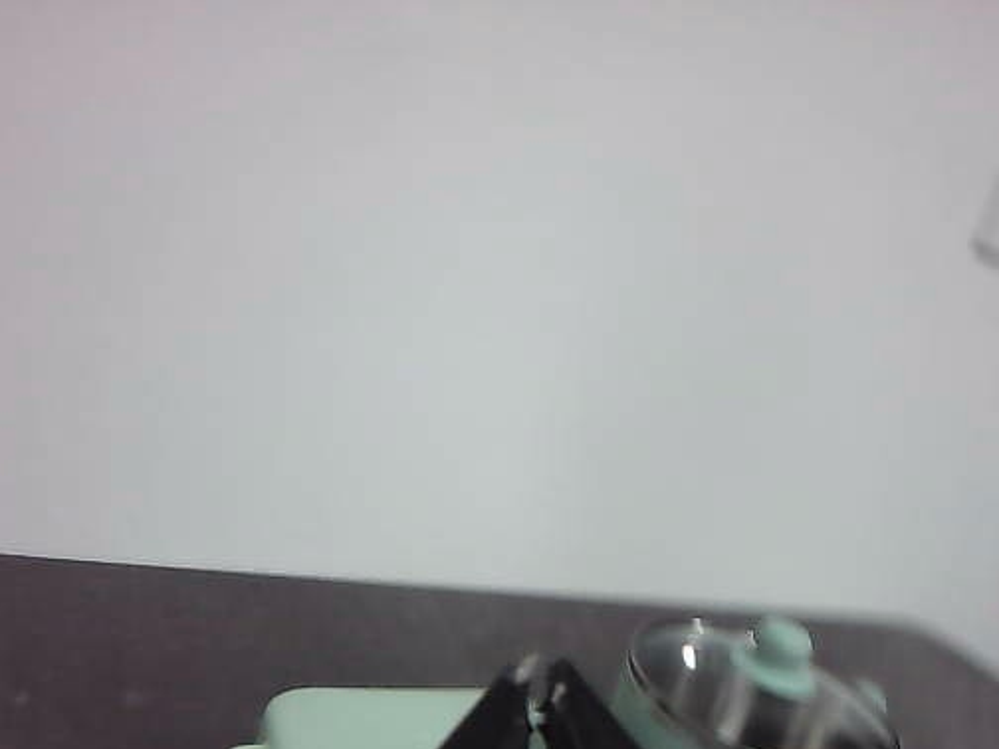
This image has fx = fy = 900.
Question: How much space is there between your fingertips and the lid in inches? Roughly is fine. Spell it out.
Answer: Sixteen inches

